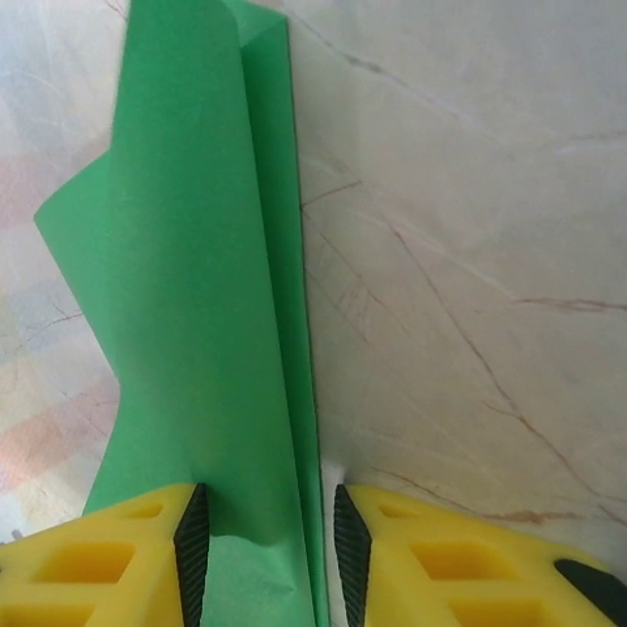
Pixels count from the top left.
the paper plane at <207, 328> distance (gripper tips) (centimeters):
3.8
